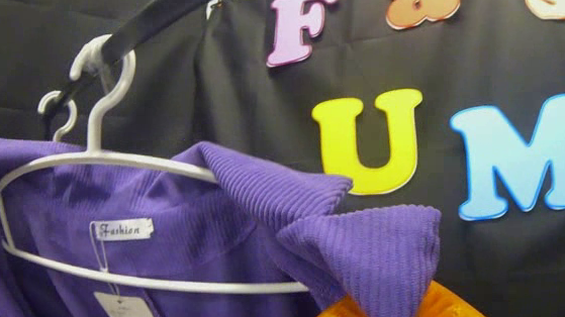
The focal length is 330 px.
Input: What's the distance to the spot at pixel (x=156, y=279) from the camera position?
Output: 19.2 cm
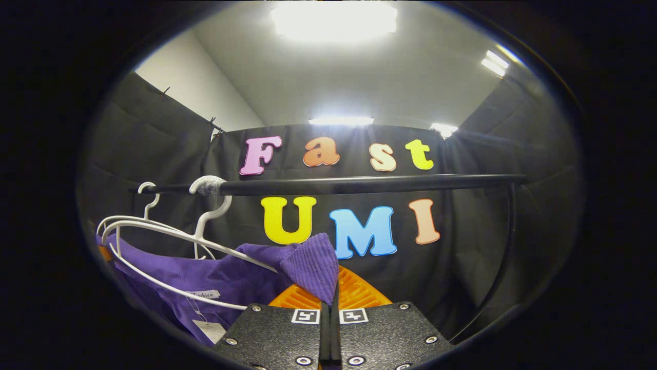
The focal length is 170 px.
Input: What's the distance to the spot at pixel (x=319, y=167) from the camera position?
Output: 100.5 cm
